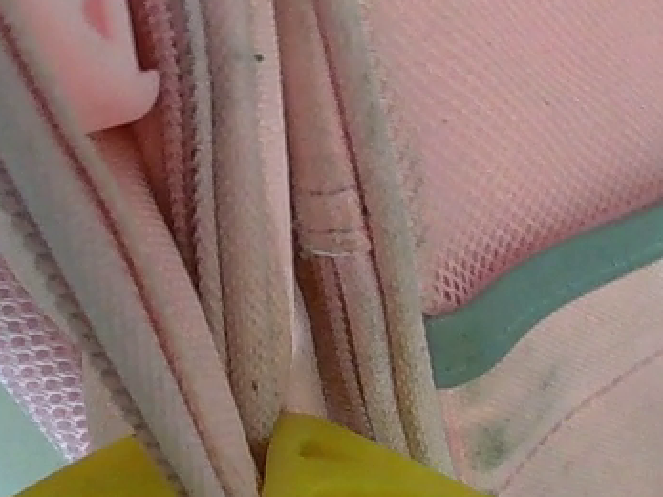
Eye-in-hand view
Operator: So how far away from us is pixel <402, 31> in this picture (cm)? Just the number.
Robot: 10.9
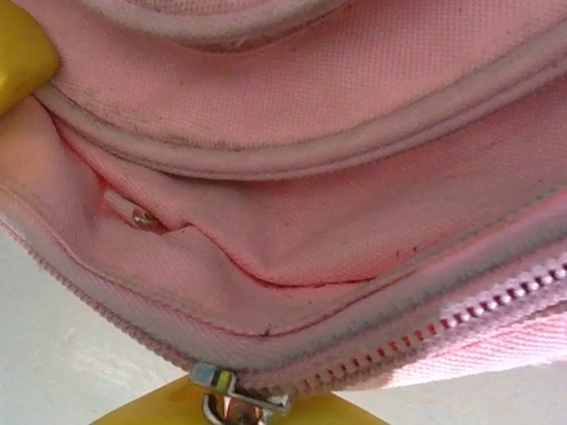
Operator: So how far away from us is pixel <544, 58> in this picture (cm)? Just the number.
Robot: 7.8
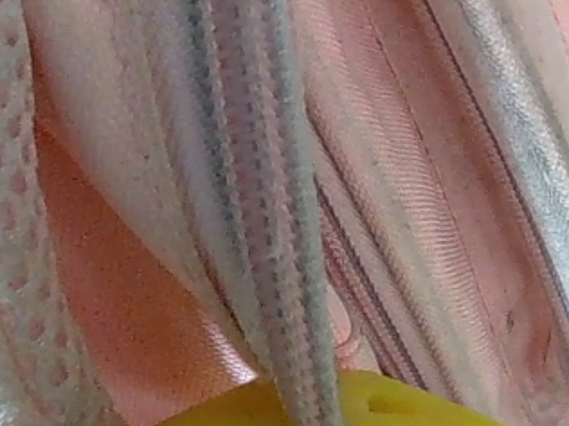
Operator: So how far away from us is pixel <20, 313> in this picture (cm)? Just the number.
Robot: 7.2
